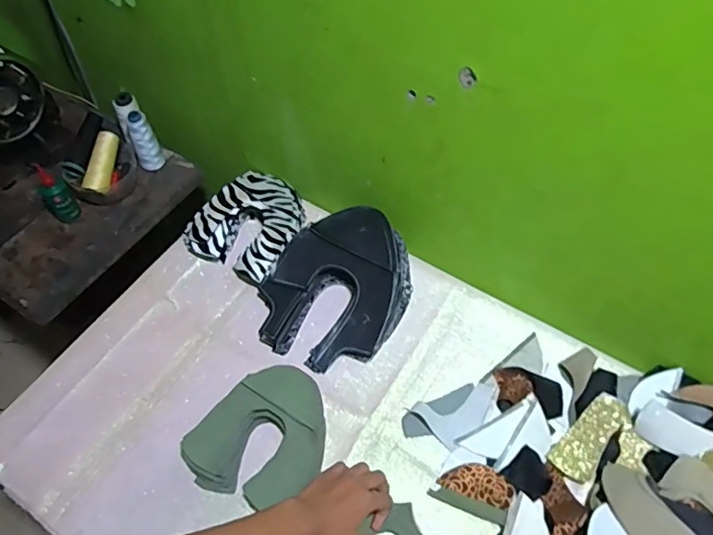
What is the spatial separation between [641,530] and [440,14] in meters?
0.587

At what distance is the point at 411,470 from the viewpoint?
0.662 metres

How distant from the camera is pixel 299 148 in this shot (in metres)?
0.863

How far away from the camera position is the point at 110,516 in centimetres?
63.8

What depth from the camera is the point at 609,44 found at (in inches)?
19.09

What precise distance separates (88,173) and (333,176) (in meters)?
0.423

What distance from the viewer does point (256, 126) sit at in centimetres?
88.8

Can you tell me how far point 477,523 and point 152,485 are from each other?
16.36 inches

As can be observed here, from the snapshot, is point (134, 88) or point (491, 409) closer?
point (491, 409)

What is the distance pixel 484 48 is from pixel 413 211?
0.283 m

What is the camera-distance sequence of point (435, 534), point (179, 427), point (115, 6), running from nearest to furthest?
point (435, 534) < point (179, 427) < point (115, 6)

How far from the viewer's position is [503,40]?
20.81 inches

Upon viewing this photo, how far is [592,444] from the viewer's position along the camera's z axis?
2.216 ft

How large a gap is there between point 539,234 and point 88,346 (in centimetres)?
65.3

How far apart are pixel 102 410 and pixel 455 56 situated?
63.4cm

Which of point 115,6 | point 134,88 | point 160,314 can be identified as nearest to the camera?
point 160,314

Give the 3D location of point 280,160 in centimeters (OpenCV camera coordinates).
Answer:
(-13.6, -18.7, 91.6)

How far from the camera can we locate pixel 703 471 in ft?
2.042

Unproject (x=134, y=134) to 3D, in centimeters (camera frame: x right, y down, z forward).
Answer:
(-39.0, -23.2, 89.3)

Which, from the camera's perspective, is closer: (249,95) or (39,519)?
(39,519)

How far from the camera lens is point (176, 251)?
0.828 metres

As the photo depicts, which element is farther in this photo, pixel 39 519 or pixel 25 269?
pixel 25 269

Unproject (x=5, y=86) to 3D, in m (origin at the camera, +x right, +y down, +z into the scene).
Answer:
(-0.573, -0.296, 0.821)
